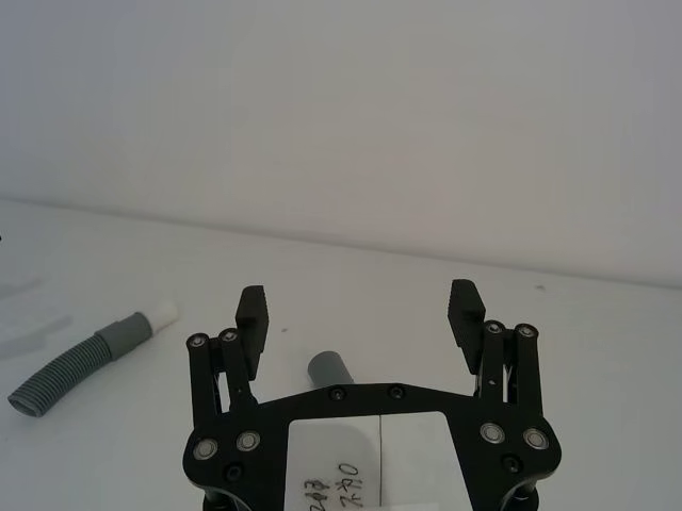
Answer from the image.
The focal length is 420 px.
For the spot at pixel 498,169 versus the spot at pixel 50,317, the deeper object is the spot at pixel 498,169.
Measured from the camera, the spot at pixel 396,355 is 0.36 m away.
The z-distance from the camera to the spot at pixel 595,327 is 0.40 m.
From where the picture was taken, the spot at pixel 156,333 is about 0.36 m away.
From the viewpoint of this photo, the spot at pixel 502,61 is 0.37 m away.
